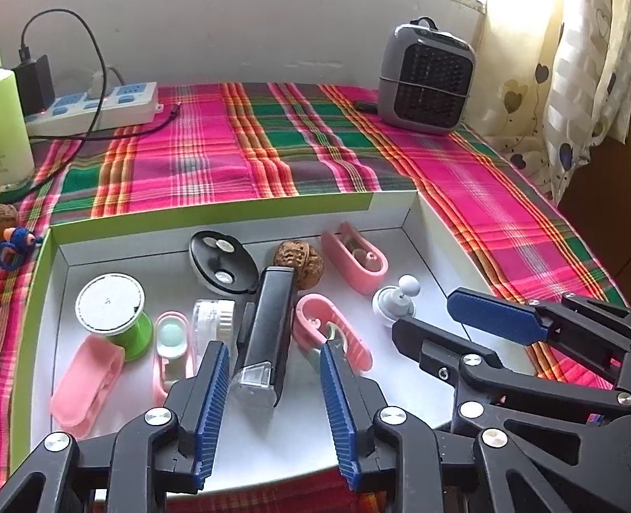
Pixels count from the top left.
whether the spot at pixel (x=448, y=78) is farther from the viewer than the spot at pixel (x=245, y=223)
Reply YES or NO.
Answer:
YES.
Give the 3D distance separating the spot at pixel (x=296, y=61) and the spot at pixel (x=5, y=97). No need to be exact. Spell it out.
Answer:
Eighteen inches.
What's the depth of the spot at pixel (x=296, y=61) in this frame? No need to be exact. Spell it out.
Answer:
Twenty inches.
If I'm looking through this camera, how far away is the spot at pixel (x=199, y=259)? No need to be exact. Spell it out.
Answer:
Seven inches.
which one is more distant the spot at pixel (x=398, y=101) or the spot at pixel (x=5, y=97)
Answer:
The spot at pixel (x=398, y=101).
distance camera the spot at pixel (x=201, y=228)
No need to be exact. Spell it out.
Answer:
Eight inches.
